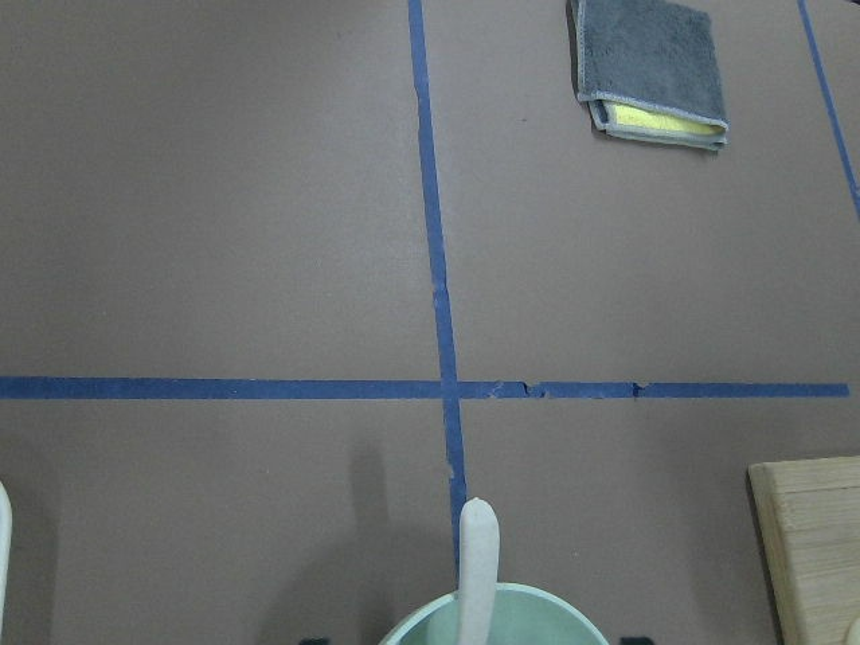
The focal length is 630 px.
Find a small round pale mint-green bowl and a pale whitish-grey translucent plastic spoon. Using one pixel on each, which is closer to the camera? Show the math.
Small round pale mint-green bowl: pixel (530, 617), depth ≈ 28.2 cm
Pale whitish-grey translucent plastic spoon: pixel (479, 524), depth ≈ 25.5 cm
Comparison: 25.5 < 28.2
Closer: pale whitish-grey translucent plastic spoon
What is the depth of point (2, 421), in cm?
26.6
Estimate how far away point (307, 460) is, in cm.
30.7
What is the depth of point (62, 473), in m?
0.269
